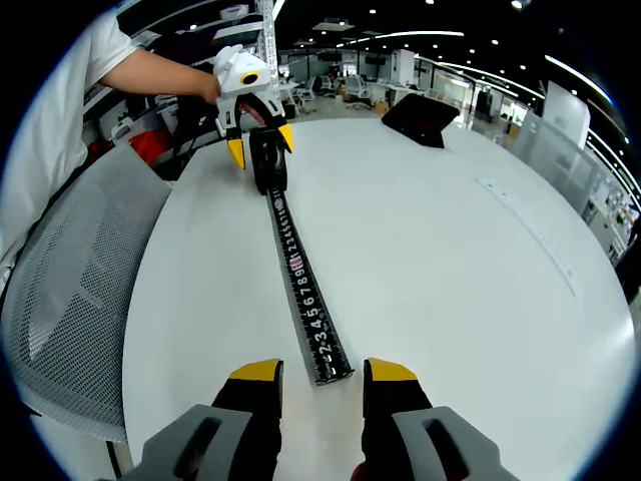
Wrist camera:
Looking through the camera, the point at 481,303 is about 16.3 cm away.
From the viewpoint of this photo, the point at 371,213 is 24.7 cm away.
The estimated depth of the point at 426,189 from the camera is 28.6 cm.
